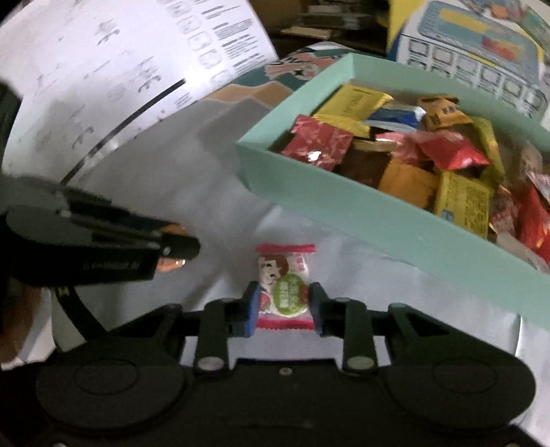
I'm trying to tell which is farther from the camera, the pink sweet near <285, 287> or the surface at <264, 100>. the surface at <264, 100>
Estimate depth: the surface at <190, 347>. approximately 0.147m
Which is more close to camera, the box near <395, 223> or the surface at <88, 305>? the box near <395, 223>
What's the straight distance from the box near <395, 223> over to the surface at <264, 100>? approximately 0.258m
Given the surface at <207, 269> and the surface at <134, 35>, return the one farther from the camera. the surface at <134, 35>
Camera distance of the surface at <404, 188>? approximately 0.199m
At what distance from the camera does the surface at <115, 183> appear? approximately 0.270m
